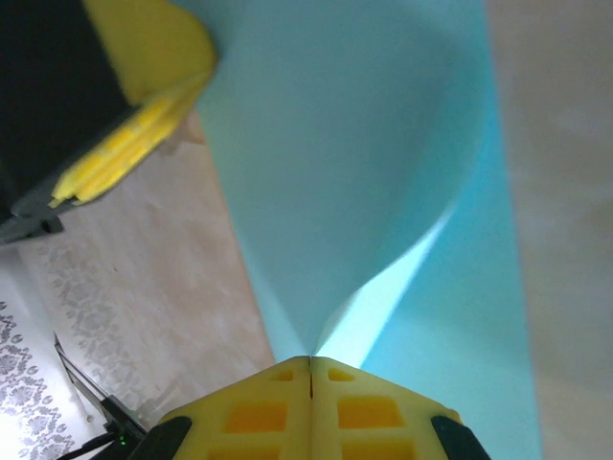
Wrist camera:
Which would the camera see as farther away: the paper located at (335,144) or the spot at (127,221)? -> the spot at (127,221)
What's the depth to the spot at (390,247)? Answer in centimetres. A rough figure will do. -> 10 centimetres
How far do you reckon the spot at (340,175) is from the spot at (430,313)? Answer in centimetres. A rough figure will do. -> 4 centimetres
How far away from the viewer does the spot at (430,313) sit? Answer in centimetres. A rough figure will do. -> 10 centimetres
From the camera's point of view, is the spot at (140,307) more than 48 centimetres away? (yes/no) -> no
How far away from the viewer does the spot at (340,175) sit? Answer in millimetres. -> 105 millimetres
